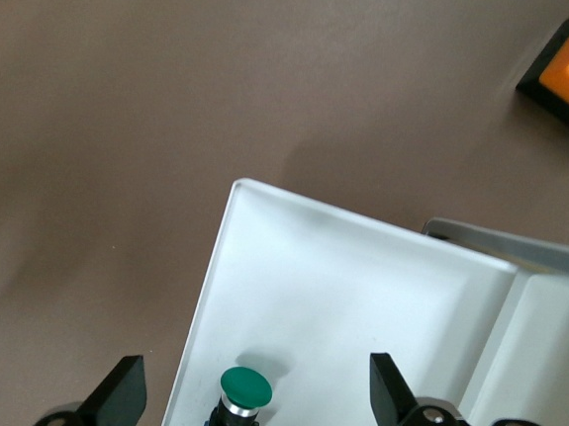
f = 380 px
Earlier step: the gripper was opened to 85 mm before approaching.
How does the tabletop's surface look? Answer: Plain brown, slightly glossy
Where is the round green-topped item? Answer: It is in the white tray, near the gripper fingers.
Compute the depth of the point at [342, 213] in camera coordinates. Use inches. Leave out the unit. Answer: 9.7
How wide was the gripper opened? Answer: 85 mm
Which of the point at [30, 101] and the point at [280, 374] is the camera farther from? Answer: point at [30, 101]
how much deeper in the frame is the point at [14, 257] than the point near [241, 402]
Use inches. Leave out the unit. Answer: 4.6
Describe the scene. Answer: A white divided tray sits on a brown surface, with a green-capped black item inside it. Black gripper fingers show along the bottom edge. A grey curved object is beside the tray, and an orange and black object is in the upper right corner.
